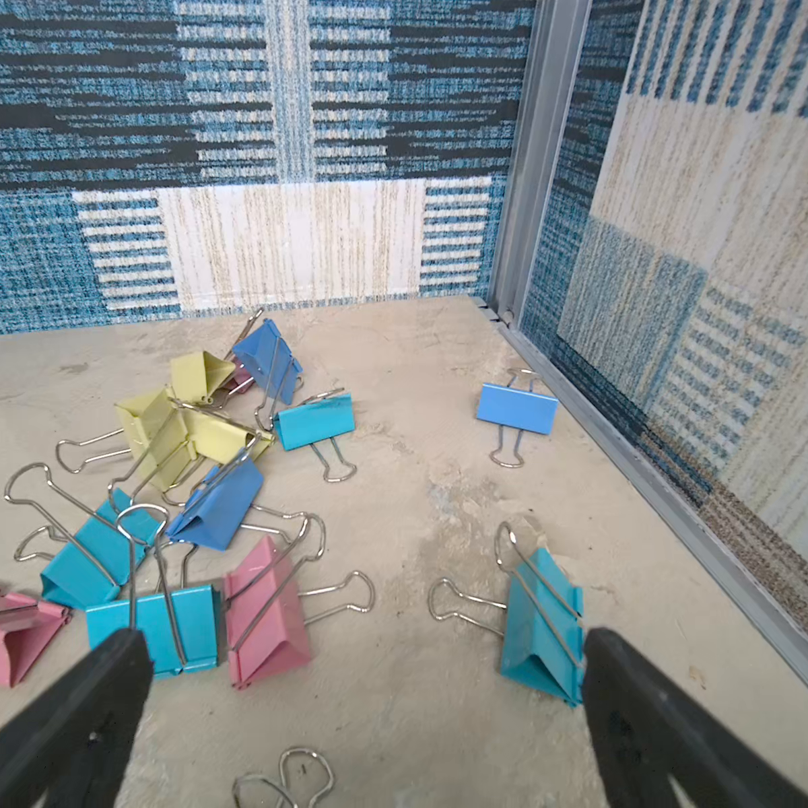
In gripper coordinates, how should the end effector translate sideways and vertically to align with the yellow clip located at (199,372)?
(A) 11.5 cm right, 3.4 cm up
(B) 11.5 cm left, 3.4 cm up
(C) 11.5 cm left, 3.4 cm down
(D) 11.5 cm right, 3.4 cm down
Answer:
C
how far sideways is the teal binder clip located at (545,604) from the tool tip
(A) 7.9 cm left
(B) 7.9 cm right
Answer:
B
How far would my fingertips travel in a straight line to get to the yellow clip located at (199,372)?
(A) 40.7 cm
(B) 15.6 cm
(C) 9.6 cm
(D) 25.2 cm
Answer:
D
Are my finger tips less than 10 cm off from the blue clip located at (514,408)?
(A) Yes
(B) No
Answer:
B
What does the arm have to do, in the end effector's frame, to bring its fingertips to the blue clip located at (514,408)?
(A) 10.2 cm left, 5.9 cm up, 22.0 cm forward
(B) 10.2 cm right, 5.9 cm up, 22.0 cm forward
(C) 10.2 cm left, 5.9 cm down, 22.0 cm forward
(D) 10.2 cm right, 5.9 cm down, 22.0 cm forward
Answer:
D
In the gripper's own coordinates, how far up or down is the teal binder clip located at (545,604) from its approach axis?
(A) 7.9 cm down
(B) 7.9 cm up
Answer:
A
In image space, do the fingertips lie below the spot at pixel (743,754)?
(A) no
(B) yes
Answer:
A
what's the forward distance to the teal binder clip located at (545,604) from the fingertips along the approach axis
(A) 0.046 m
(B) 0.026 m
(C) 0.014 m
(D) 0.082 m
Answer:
D
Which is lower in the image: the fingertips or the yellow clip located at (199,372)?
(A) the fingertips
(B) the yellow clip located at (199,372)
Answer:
A
